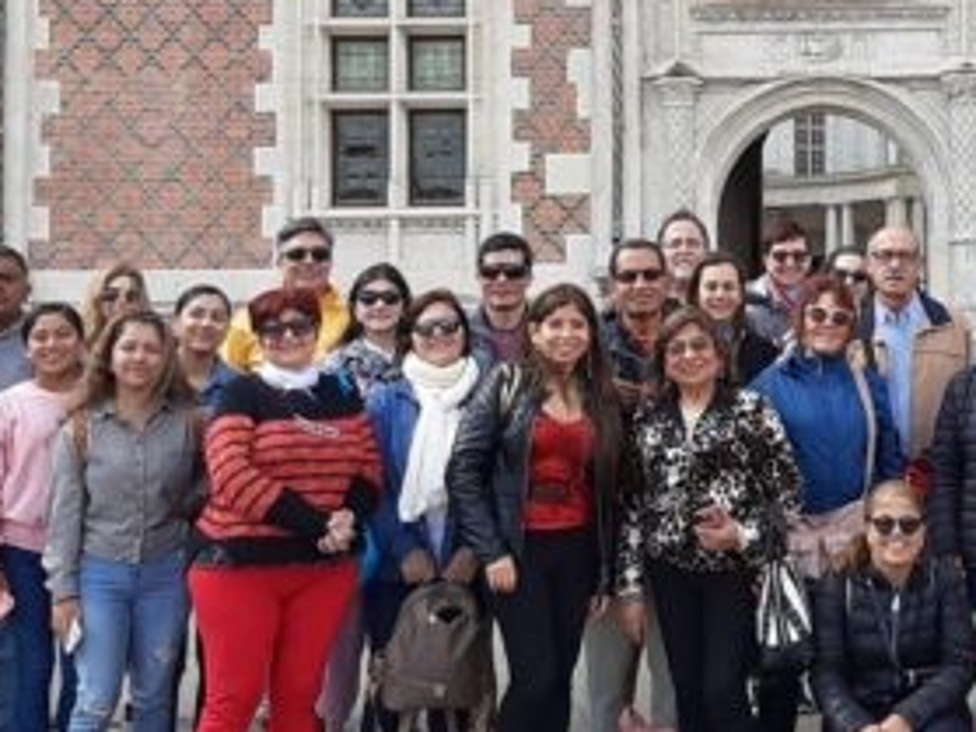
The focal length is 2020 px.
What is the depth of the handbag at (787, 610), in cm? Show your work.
Opposite edges: (782, 558), (788, 671)
Physical size ≈ 32.3 cm
Size in pixels = √((788 − 782)² + (671 − 558)²) = 113 px
Depth = focal length × physical size ÷ size in pixels = 2020 × 32.3 ÷ 113 = 577.4 cm
